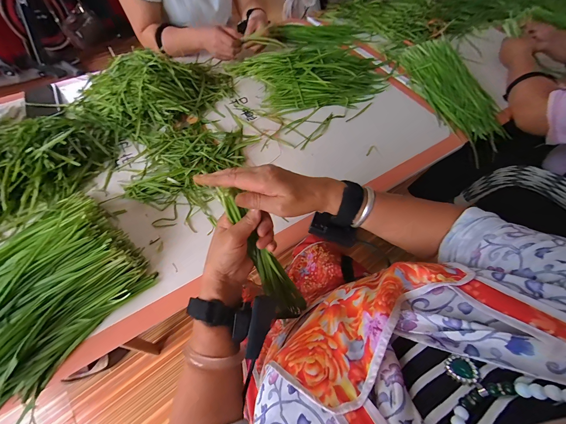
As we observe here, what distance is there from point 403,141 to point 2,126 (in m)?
1.099

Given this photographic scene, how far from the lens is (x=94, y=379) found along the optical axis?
3.047ft

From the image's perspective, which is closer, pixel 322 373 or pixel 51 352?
pixel 322 373

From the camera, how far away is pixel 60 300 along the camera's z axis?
360 millimetres

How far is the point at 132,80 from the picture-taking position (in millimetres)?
587

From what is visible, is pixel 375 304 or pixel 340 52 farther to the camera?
pixel 340 52

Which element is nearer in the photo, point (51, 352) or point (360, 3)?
point (51, 352)

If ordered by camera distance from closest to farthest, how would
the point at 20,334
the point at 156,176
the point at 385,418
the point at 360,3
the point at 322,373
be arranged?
the point at 385,418, the point at 322,373, the point at 20,334, the point at 156,176, the point at 360,3

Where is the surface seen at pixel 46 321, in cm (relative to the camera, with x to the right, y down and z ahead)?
(-34.2, 15.8, 35.4)

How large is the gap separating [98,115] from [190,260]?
480mm

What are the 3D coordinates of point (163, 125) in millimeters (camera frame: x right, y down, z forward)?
(-301, -216, 615)

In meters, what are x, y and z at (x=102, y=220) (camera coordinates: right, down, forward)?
(-0.299, 0.015, 0.407)

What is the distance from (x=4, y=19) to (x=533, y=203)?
10.633ft

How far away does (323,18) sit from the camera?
965mm

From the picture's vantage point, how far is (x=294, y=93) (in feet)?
2.191

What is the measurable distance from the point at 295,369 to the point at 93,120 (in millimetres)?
734

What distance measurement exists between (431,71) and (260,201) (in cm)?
75.8

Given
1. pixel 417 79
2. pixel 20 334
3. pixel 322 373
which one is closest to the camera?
pixel 322 373

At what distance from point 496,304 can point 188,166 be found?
1.741 ft

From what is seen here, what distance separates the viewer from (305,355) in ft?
0.806

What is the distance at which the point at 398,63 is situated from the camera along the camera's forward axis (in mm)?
782

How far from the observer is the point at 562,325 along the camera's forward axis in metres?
0.170

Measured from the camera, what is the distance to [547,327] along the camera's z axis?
170 millimetres
